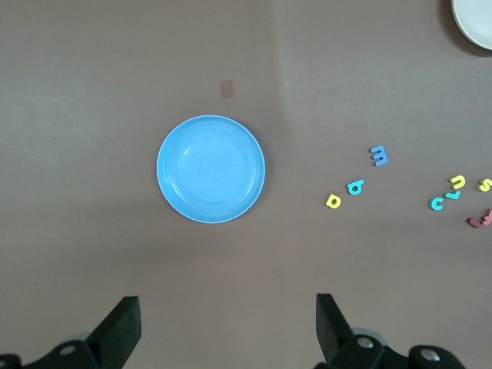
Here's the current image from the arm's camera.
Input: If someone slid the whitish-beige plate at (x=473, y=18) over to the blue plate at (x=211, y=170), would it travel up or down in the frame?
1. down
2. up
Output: 1
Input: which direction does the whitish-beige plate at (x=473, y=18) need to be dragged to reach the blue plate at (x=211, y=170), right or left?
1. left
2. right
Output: 1
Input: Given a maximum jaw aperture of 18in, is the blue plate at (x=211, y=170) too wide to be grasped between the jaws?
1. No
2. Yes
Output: 1
